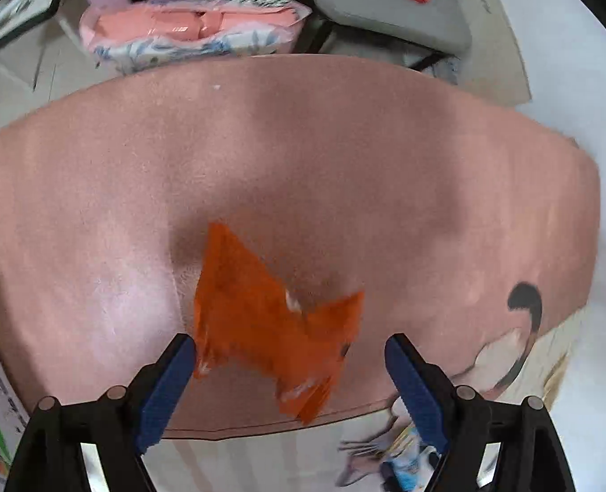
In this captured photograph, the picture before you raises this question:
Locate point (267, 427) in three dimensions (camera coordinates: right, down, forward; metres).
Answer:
(-0.025, 0.133, 0.168)

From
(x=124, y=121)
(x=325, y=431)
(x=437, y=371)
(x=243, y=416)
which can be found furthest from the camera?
(x=325, y=431)

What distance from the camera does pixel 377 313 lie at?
169 mm

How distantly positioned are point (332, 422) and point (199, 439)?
0.10m

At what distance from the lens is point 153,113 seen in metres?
0.12

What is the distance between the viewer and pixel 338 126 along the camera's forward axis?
0.461 feet

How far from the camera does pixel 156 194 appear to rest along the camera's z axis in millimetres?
124

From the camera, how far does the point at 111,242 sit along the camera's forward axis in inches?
4.76

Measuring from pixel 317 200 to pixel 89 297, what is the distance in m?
0.14

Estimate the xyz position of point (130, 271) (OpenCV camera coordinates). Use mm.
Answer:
(-93, 13, 127)

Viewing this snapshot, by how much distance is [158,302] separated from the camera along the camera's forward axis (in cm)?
13.4

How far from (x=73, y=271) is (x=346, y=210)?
0.16 m

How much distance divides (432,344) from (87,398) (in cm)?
27.0

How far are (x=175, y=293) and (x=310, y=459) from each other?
18.6cm

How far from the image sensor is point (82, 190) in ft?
0.36

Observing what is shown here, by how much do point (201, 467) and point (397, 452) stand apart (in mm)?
192

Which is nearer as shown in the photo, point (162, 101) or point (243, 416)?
point (162, 101)

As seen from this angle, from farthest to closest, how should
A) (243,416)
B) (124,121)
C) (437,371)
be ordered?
(243,416) → (124,121) → (437,371)

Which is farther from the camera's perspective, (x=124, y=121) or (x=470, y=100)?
(x=470, y=100)

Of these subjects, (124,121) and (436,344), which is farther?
(436,344)

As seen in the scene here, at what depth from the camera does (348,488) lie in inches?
8.60

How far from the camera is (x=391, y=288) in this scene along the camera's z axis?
168 mm

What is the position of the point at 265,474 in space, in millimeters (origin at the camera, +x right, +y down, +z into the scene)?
(-31, 204, 179)
